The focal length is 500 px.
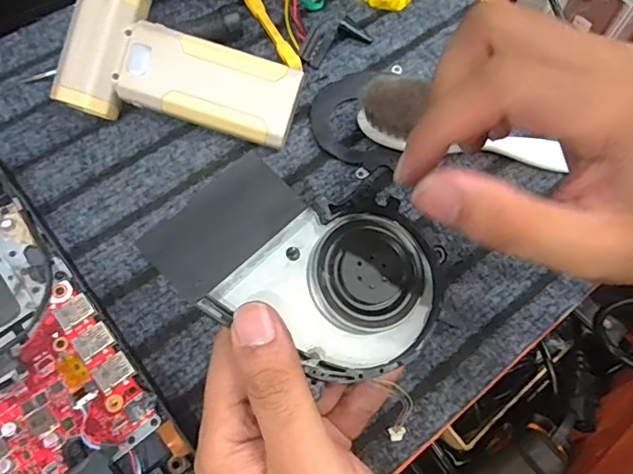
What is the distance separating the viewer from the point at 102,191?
0.30m

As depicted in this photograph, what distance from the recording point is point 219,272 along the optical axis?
8.02 inches

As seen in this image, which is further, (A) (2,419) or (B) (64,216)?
(B) (64,216)

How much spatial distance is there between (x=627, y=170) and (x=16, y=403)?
0.888 feet

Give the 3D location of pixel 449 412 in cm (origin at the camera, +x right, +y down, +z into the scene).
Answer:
(6.9, 9.1, 26.1)

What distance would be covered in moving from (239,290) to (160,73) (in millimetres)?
160

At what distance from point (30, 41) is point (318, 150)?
214 millimetres

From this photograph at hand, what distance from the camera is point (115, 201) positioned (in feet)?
0.98

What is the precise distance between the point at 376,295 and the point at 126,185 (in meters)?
0.18

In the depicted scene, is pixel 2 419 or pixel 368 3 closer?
pixel 2 419

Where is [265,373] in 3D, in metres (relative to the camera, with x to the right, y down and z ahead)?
(-0.018, 0.047, 0.174)

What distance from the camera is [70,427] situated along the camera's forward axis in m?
0.23

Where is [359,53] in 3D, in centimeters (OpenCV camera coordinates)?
(3.0, -12.8, 35.0)

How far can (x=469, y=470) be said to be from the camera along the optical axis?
354mm

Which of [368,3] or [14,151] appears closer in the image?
[14,151]

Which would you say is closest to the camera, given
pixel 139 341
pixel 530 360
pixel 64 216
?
pixel 139 341

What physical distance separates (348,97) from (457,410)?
0.673 ft

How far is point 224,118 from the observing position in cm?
29.7

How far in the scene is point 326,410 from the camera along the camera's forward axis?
216 mm

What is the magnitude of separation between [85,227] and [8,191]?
0.04 metres

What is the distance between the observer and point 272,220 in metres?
0.21

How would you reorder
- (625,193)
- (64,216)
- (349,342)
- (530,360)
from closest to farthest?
1. (625,193)
2. (349,342)
3. (64,216)
4. (530,360)

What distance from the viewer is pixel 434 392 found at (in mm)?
264
